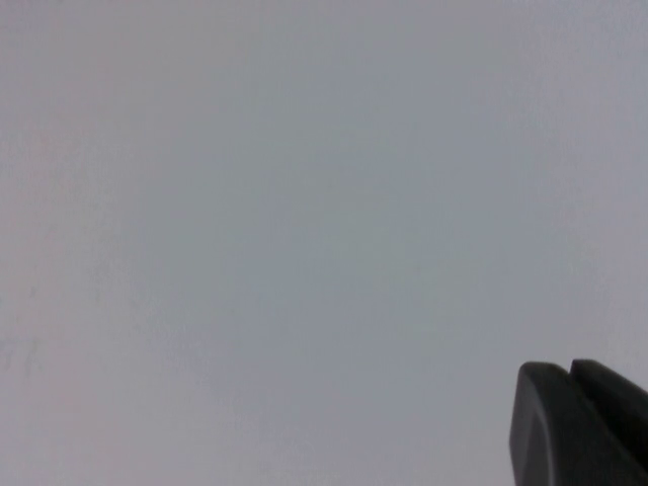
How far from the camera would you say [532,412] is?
10.1cm

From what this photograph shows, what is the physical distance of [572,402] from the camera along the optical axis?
9.3 cm

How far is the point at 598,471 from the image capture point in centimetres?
7.5

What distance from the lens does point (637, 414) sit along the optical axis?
9.0 centimetres
